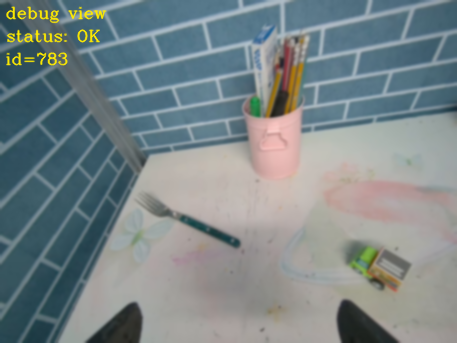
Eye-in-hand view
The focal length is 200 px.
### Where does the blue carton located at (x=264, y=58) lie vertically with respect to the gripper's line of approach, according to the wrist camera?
11.7 centimeters up

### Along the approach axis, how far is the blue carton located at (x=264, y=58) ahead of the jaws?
Around 23.0 centimeters

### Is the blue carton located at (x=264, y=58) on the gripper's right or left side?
Right

